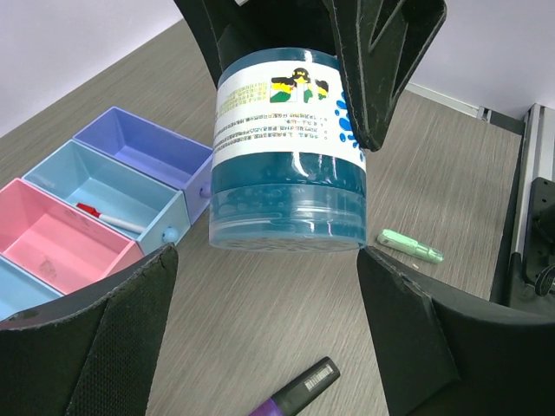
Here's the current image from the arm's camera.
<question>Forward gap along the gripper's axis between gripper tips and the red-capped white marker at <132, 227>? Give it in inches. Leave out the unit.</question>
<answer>6.8</answer>
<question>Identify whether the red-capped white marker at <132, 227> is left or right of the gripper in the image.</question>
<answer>left</answer>
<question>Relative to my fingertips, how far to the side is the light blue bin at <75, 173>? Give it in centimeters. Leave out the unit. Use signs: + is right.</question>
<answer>-25.8</answer>
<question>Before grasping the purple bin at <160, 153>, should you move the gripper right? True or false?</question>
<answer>False</answer>
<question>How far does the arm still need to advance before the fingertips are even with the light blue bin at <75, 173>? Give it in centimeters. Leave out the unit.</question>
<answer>23.8</answer>
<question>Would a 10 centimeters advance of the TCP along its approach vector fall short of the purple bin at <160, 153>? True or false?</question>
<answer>True</answer>
